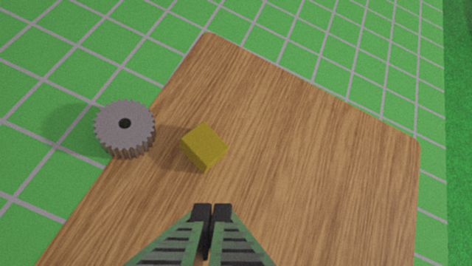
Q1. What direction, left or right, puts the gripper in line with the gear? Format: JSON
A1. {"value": "left"}

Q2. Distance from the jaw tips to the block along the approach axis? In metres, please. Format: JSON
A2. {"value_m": 0.113}

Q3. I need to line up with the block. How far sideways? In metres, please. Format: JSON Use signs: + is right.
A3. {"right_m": -0.019}

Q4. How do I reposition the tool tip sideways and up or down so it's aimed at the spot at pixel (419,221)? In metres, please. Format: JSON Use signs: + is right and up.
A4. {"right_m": 0.195, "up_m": -0.098}

